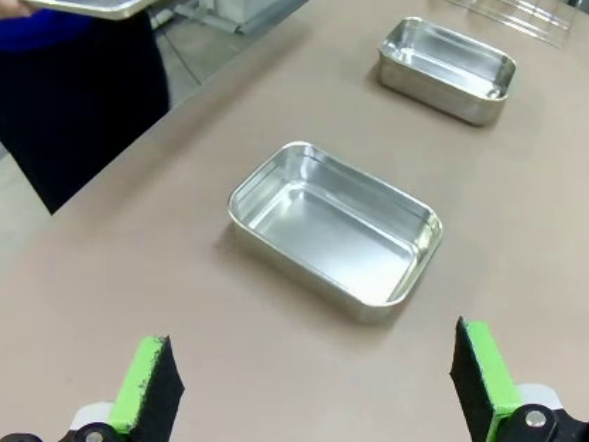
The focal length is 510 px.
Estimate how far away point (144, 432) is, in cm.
10.1
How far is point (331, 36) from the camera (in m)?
0.761
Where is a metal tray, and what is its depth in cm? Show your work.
Pixel: (342, 232)
Opposite edges: (254, 173), (417, 279)
Size in pixels = √((417 − 254)² + (279 − 173)²) = 194 px
Actual size ≈ 19.3 cm
Distance = focal length × actual size ÷ size in pixels = 510 × 19.3 ÷ 194 = 50.7 cm
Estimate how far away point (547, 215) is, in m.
0.568
